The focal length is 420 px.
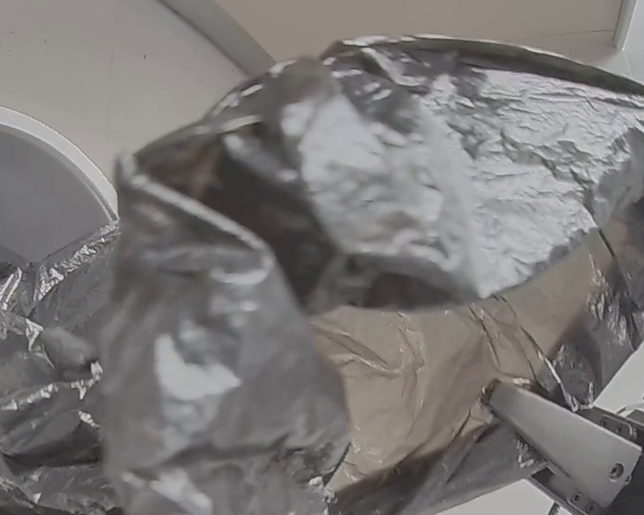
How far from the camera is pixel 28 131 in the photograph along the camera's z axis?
215mm

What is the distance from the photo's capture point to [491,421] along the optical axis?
14.4 centimetres

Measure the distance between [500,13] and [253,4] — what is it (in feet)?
1.42

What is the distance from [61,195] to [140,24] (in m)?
0.55

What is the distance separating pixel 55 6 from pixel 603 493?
2.476 feet

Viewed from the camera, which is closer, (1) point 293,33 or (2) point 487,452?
(2) point 487,452

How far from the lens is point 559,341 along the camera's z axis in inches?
5.68

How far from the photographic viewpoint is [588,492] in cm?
13.5

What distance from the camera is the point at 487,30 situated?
76.8 cm

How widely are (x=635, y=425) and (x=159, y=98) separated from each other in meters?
0.76

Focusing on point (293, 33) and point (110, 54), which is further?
point (293, 33)

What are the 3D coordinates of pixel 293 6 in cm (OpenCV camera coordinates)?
(-4.2, -44.4, 71.1)

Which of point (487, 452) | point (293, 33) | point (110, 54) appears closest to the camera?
point (487, 452)

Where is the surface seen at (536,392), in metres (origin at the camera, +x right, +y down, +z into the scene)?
(0.080, 0.046, 0.142)

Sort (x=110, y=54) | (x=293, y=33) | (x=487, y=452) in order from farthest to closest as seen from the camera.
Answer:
(x=293, y=33) → (x=110, y=54) → (x=487, y=452)

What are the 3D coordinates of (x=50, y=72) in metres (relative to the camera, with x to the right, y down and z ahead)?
(-0.349, -0.264, 0.487)

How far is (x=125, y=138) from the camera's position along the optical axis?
60.4 centimetres

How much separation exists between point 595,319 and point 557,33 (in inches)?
33.42

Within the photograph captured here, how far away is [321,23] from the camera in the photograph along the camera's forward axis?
0.76 meters

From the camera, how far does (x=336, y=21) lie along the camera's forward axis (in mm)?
755

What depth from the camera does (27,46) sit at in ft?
1.49

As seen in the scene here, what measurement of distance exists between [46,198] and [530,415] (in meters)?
0.31
